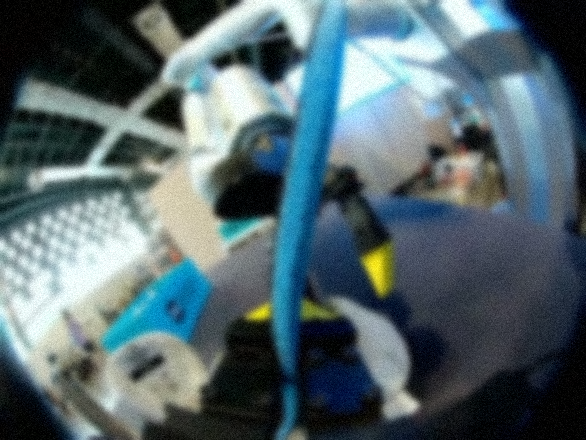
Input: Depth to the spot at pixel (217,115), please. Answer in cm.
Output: ~22.0cm
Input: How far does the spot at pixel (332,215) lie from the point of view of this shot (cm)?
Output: ~61.3cm
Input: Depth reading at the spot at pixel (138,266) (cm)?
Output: ~413.9cm
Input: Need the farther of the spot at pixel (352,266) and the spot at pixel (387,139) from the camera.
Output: the spot at pixel (387,139)
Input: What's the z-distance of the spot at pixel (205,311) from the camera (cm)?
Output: ~48.6cm
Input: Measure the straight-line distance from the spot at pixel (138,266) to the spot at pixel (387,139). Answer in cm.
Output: ~631.9cm
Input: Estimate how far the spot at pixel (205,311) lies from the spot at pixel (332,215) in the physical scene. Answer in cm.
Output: ~49.2cm
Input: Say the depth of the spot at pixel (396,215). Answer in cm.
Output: ~38.1cm
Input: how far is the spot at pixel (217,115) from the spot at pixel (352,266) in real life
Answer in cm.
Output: ~32.3cm
